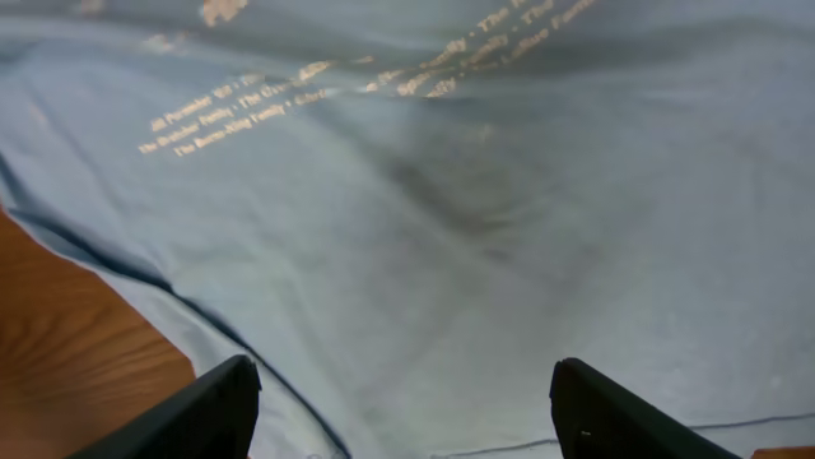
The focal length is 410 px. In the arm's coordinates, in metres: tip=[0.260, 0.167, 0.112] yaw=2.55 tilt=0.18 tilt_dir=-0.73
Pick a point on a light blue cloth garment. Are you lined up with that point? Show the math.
Light blue cloth garment: at (448, 211)
Where the gripper would land: (448, 202)
Offset right in the image ~ 0.001 m
Offset up in the image ~ -0.004 m
Image right, in the arm's axes = (cos(yaw), sin(yaw)) = (cos(2.55), sin(2.55)) = (-0.830, 0.558)
Image up, in the arm's axes = (-sin(yaw), cos(yaw)) = (-0.558, -0.830)
Move = offset right * image right + offset up * image up = 0.001 * (-0.830, 0.558) + (-0.004) * (-0.558, -0.830) = (0.001, 0.004) m
Goal = tip + move = (0.260, 0.167) + (0.001, 0.004) = (0.261, 0.171) m
Length of the move = sqrt(0.001**2 + 0.004**2) = 0.004 m
Lined up (within 0.02 m)? 0.004 < 0.02, so yes
